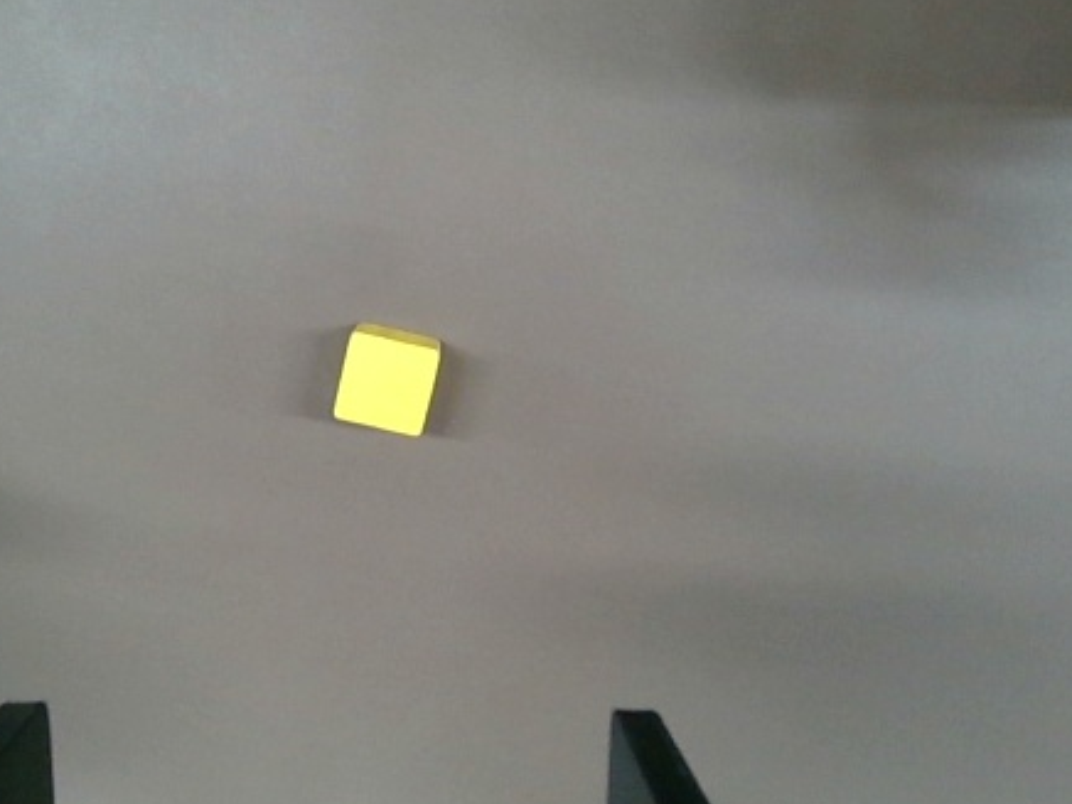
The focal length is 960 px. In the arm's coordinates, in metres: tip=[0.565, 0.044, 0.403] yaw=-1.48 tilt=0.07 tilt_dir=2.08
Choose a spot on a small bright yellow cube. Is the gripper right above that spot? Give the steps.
Small bright yellow cube: at (392, 365)
Going straight down, the gripper lands at: (418, 401)
Gap right in the image ≈ -0.014 m
Gap up in the image ≈ 0.020 m
Image right, in the arm's axes = (cos(yaw), sin(yaw)) = (cos(-1.48), sin(-1.48)) = (0.091, -0.996)
Image up, in the arm's axes = (-sin(yaw), cos(yaw)) = (0.996, 0.091)
Move = gap right × image right + gap up × image up = -0.014 × (0.091, -0.996) + 0.020 × (0.996, 0.091) = (0.019, 0.016) m
New position = tip + move = (0.565, 0.044) + (0.019, 0.016) = (0.584, 0.060) m
Distance to move = √(0.019² + 0.016²) = 0.025 m
Lined up (within 0.02 m)? 0.025 ≥ 0.02, so no
